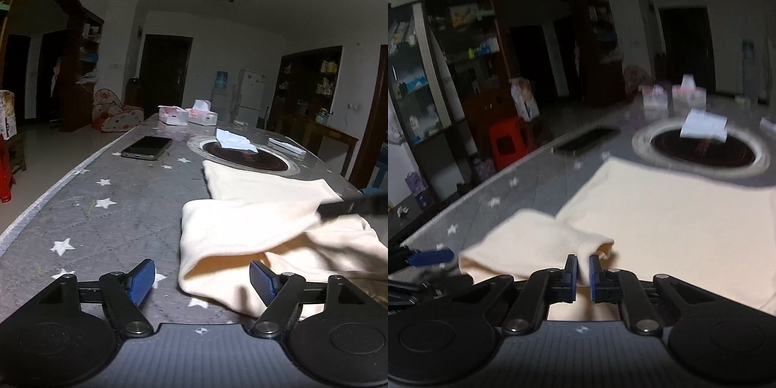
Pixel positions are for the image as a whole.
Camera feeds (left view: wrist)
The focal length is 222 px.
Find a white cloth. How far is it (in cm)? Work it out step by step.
Location: (234, 140)
Edge pixels: (215, 137), (254, 146)
Apparent size = √((254 − 215)² + (146 − 137)²) = 40 px
True size ≈ 12.8 cm
Distance = focal length × true size / apparent size = 222 × 12.8 / 40 = 71.0 cm
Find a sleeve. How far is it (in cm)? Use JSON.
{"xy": [246, 227], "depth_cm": 21.2}
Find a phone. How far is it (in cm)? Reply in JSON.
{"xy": [148, 148], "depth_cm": 45.6}
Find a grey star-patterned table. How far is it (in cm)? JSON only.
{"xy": [117, 215], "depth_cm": 24.4}
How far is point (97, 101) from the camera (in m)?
3.43
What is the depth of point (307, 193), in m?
0.39
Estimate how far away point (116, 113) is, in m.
3.12
